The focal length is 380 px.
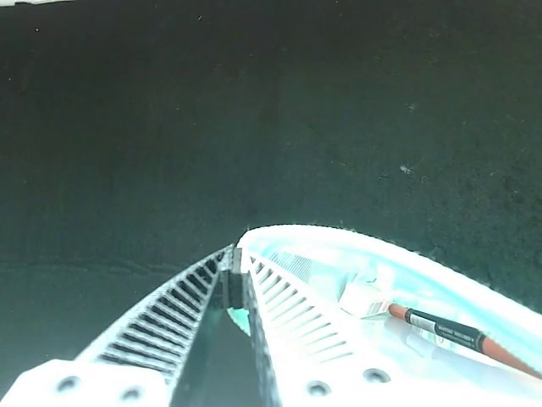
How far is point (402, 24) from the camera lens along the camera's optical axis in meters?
0.320

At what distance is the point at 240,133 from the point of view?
1.099ft

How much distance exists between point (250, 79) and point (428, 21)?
155mm

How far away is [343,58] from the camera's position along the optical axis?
0.326 meters

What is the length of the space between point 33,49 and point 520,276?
47.8 centimetres

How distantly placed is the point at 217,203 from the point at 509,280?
23.3 centimetres

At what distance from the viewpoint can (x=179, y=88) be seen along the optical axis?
13.85 inches

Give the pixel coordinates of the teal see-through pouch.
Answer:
[356, 270]

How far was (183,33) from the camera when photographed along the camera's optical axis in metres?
0.358

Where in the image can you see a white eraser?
(367, 298)

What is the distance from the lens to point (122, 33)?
0.370 m

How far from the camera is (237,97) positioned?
0.340 meters

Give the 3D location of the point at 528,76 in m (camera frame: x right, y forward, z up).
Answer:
(0.199, 0.295, 0.097)

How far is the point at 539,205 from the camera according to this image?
0.282 metres

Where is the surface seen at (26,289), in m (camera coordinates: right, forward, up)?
(-0.222, 0.349, -0.079)

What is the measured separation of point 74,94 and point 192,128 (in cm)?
12.6
